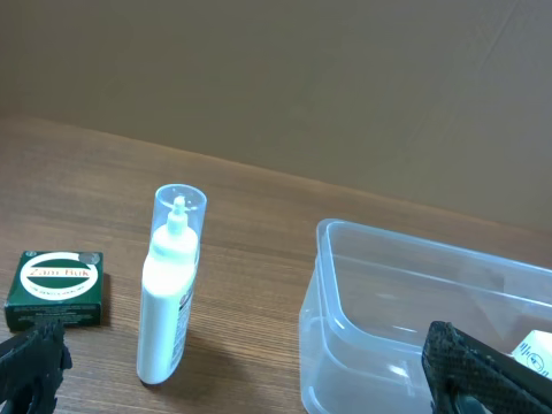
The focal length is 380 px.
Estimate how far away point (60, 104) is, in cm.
58.5
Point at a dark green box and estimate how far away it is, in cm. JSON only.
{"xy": [55, 293], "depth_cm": 27.5}
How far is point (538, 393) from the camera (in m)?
0.060
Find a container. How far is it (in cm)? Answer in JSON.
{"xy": [396, 281], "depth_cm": 32.9}
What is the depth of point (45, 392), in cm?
8.6
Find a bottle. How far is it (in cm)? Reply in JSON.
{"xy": [170, 263], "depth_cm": 21.2}
